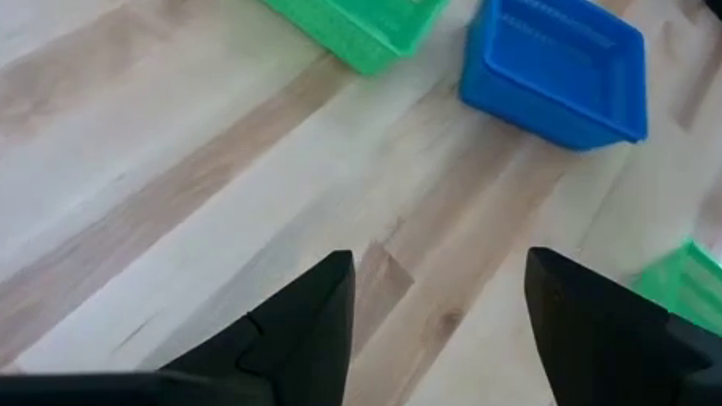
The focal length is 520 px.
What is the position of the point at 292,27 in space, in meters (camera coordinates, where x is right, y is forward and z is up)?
(-0.050, 0.379, 0.129)

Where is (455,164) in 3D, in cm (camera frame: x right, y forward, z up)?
(7.3, 39.6, 3.0)

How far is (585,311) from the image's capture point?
77 millimetres

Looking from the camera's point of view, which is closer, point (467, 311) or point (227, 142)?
point (227, 142)

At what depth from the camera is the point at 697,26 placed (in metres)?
0.599

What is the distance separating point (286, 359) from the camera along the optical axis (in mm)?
64

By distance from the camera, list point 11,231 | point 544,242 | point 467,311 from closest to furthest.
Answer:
point 11,231 → point 467,311 → point 544,242

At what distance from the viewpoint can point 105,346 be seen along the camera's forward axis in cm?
27.8

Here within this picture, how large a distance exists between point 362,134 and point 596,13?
23.0 cm

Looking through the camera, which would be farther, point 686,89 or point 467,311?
point 686,89

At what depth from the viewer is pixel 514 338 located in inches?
14.53

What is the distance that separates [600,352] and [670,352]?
0.044 ft

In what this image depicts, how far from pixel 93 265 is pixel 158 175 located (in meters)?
0.061

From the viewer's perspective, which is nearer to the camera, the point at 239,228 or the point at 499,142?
the point at 239,228

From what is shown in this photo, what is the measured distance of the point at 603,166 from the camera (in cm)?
45.9

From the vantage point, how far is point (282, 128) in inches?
13.86

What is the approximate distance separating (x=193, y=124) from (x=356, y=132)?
110 mm

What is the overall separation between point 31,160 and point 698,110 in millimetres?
616

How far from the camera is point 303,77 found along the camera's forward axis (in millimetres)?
370

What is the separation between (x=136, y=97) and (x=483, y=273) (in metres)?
0.261

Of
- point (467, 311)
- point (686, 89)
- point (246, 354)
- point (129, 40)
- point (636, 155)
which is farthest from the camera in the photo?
point (686, 89)

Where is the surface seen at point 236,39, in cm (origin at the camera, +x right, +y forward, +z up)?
(-8.6, 35.9, 11.4)

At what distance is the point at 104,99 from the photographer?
1.029 feet
